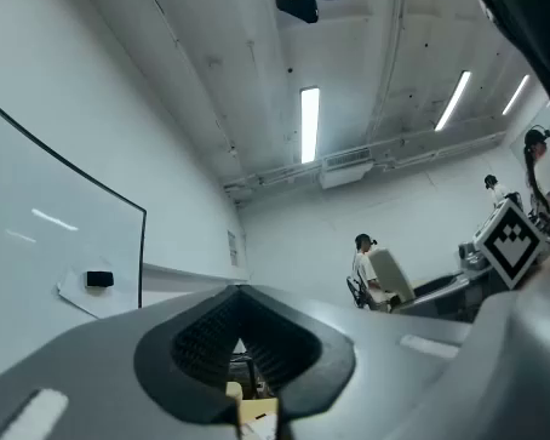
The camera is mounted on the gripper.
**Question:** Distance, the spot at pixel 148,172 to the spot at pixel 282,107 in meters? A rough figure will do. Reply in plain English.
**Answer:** Estimated: 2.0 metres.

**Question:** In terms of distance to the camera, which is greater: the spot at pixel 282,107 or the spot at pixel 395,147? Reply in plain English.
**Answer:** Probably the spot at pixel 395,147.

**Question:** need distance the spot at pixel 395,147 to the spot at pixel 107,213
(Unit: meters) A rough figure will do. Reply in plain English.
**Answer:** Just about 4.7 metres.

